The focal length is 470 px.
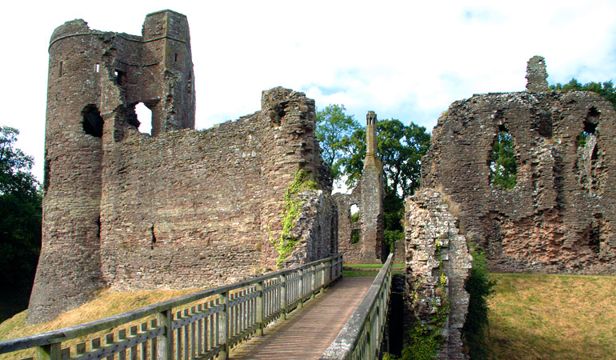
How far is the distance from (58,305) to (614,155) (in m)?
22.3

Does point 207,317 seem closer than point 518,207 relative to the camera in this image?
Yes

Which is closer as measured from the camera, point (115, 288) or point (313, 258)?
point (313, 258)

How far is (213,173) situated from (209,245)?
248 cm

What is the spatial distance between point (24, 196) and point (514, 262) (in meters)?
28.5

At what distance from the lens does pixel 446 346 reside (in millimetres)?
10289

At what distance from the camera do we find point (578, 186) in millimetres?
18219

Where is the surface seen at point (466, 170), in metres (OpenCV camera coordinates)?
(6.39, -0.37, 19.11)

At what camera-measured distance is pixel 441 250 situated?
11156mm

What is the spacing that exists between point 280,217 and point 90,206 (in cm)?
1024

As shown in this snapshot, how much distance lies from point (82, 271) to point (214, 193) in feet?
22.7

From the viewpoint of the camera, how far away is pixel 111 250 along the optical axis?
61.8 feet

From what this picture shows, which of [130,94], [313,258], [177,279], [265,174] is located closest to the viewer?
[313,258]

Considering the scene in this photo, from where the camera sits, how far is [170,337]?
429cm

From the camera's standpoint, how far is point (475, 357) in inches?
497

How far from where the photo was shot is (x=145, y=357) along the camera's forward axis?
3941 millimetres

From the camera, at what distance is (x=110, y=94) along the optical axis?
63.3 ft

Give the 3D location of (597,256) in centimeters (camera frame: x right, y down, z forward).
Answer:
(1089, 288, 1788)

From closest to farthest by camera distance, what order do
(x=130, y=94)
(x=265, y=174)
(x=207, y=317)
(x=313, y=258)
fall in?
1. (x=207, y=317)
2. (x=313, y=258)
3. (x=265, y=174)
4. (x=130, y=94)

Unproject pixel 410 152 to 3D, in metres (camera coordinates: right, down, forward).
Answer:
(8.59, -2.33, 40.00)

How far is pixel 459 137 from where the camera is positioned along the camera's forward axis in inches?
765

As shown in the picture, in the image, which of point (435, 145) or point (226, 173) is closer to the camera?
point (226, 173)

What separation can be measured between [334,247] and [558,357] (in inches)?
273
